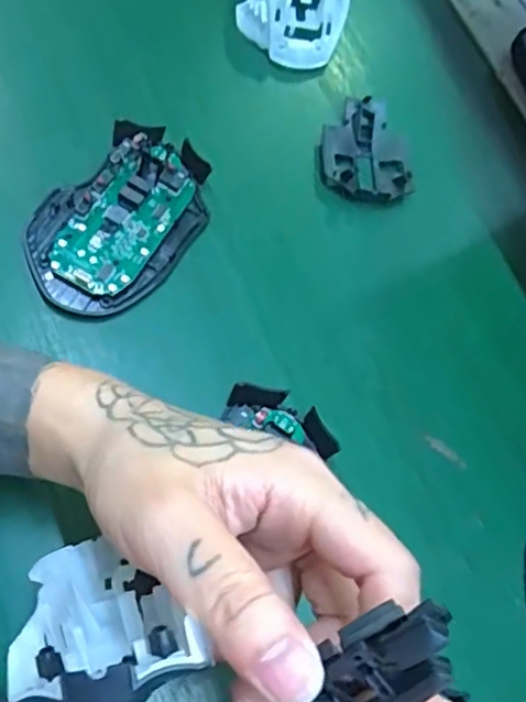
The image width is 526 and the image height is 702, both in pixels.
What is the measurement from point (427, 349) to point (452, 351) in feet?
0.049

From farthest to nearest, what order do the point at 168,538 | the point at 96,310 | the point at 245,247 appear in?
the point at 245,247, the point at 96,310, the point at 168,538

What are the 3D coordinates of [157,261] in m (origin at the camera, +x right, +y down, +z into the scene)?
(-0.056, -0.047, 0.353)

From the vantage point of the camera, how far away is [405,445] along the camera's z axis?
34.3 cm

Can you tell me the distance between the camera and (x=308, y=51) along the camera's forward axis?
43.6cm

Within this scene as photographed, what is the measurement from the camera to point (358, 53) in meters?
0.452

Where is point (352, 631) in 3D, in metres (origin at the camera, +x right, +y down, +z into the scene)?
(0.022, 0.070, 0.166)

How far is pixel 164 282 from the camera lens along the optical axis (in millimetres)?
353

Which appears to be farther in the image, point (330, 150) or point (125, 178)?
point (330, 150)

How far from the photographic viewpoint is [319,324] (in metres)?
0.363

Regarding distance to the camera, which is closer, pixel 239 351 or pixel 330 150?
pixel 239 351

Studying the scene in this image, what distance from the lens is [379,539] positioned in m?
0.191

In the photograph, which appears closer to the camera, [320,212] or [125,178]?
[125,178]

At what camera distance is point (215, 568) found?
6.68 inches

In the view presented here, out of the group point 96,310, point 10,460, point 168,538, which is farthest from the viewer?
point 96,310

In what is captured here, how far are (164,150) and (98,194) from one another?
0.165 feet

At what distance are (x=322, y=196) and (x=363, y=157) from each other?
0.120ft

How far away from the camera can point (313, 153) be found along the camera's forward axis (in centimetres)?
41.2

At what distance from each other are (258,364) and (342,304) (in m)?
0.062

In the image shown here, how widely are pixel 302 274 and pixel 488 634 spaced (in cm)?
20.1

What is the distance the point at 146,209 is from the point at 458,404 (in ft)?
0.632

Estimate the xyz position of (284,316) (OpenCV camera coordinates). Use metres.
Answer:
(0.010, -0.018, 0.363)

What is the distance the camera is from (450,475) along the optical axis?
0.342 meters
